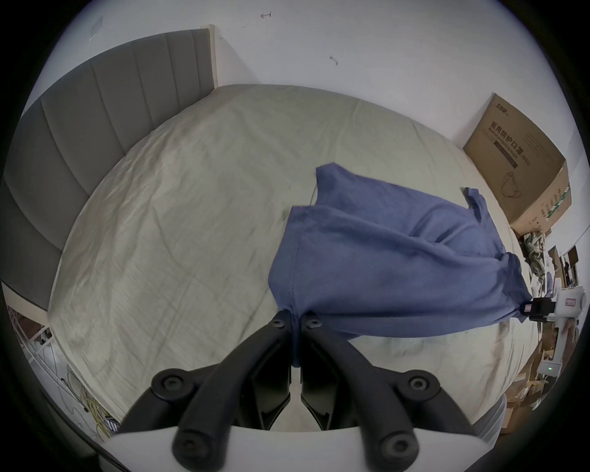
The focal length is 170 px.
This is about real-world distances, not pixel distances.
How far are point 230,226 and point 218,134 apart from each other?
27.0 centimetres

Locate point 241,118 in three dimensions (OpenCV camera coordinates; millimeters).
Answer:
(-143, -313, 380)

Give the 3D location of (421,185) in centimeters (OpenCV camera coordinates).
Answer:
(28.3, -11.6, 31.5)

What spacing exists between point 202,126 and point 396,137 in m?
0.564

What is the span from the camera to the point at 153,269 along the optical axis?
0.174m

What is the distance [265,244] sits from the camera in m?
0.209

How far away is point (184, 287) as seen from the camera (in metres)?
0.171

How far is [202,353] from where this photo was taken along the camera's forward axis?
139 mm

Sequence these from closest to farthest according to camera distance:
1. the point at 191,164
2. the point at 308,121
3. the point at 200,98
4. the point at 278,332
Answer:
the point at 278,332
the point at 191,164
the point at 308,121
the point at 200,98

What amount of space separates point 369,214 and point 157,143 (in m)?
0.522

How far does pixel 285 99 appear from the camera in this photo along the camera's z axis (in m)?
0.491

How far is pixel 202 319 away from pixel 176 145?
1.252ft

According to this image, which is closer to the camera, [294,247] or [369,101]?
[294,247]

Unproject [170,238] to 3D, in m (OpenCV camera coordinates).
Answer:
(-0.170, 0.002, 0.199)

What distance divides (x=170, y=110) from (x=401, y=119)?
36.88 inches

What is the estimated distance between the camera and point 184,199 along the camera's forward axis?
0.763 feet

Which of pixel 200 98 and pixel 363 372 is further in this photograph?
pixel 200 98

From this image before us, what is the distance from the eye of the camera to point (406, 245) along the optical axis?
0.211 metres

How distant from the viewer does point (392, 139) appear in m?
0.414

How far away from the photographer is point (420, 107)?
582 millimetres

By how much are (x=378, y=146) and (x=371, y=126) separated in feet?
0.464

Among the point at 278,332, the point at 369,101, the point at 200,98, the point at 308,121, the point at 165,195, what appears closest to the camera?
the point at 278,332

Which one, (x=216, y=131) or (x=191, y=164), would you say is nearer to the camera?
(x=191, y=164)
